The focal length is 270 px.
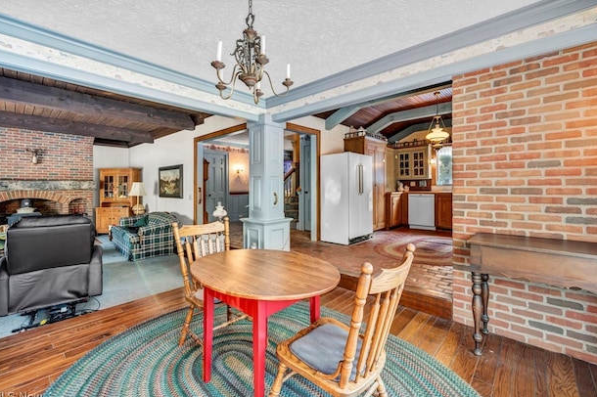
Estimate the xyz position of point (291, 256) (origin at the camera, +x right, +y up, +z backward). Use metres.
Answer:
(-0.06, -0.45, -2.05)

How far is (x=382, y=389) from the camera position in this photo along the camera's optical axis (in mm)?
1300

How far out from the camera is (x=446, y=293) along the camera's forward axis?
104 inches

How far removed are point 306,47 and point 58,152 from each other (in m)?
7.18

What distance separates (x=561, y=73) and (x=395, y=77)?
120 cm

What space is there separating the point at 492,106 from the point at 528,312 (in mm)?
1653

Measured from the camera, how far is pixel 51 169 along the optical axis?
6456 mm

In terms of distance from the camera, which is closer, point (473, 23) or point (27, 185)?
point (473, 23)

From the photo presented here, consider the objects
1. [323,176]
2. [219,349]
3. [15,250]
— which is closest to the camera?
[219,349]

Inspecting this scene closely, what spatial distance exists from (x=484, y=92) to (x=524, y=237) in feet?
3.96

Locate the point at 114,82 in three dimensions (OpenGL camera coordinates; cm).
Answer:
(-176, 110, -259)

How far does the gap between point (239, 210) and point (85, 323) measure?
6.17 meters

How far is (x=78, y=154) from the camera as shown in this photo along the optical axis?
6834mm

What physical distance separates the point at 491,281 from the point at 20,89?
19.5ft

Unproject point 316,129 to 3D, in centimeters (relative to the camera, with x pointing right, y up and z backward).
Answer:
(37, 138, -541)

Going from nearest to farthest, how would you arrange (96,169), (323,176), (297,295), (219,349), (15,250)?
1. (297,295)
2. (219,349)
3. (15,250)
4. (323,176)
5. (96,169)

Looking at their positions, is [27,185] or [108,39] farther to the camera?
[27,185]

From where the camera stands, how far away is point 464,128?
7.68 ft

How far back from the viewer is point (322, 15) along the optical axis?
1996mm

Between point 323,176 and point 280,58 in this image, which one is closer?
point 280,58

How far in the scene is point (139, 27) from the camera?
2.15m

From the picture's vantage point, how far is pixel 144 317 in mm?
2604

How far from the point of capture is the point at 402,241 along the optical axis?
5345mm
